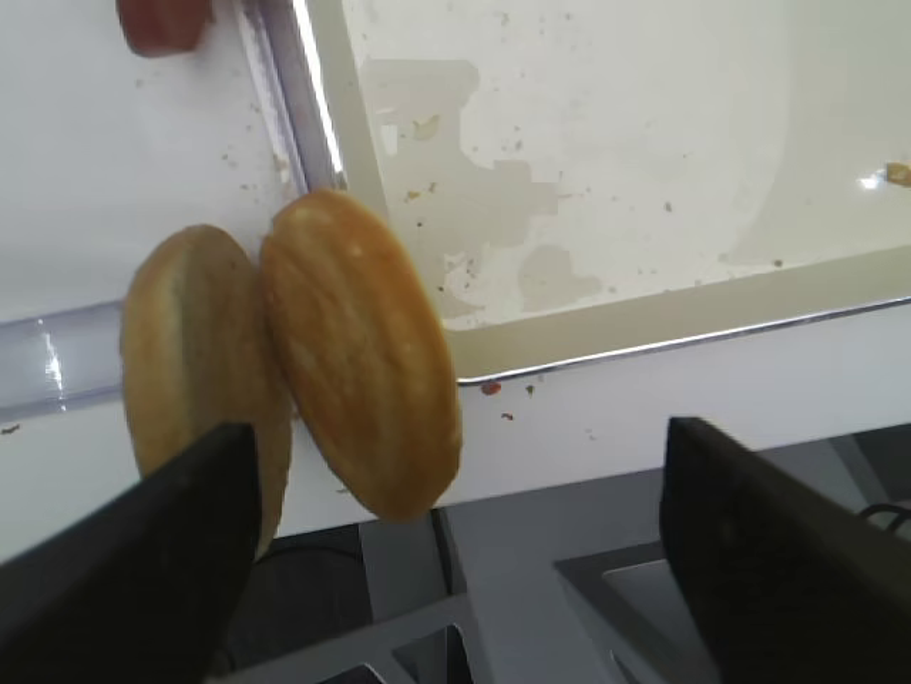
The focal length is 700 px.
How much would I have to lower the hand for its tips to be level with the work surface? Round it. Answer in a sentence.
The drop is 13 cm.
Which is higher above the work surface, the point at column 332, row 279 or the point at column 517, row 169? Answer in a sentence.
It's the point at column 332, row 279.
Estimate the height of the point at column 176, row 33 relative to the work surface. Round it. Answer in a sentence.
Its height is 4 cm.
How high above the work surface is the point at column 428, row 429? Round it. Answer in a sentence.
It's 9 cm up.
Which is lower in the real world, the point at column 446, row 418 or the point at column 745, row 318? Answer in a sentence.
The point at column 745, row 318 is lower.
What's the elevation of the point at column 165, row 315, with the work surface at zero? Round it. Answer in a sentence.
Its height is 8 cm.
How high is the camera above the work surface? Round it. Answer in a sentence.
It's 23 cm up.
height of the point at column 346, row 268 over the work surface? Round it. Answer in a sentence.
Its height is 7 cm.
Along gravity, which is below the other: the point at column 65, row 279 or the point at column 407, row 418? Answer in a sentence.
It's the point at column 65, row 279.
